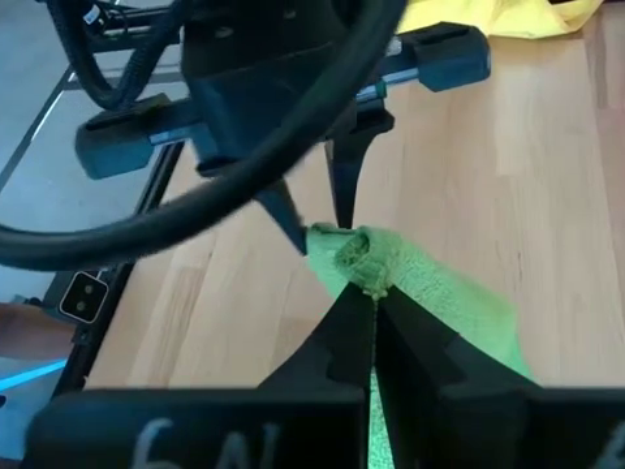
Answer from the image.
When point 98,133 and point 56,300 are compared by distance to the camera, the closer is point 98,133.
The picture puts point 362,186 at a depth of 0.440 m.
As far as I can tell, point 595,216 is 0.354 m from the camera.
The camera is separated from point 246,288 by 0.421 m.
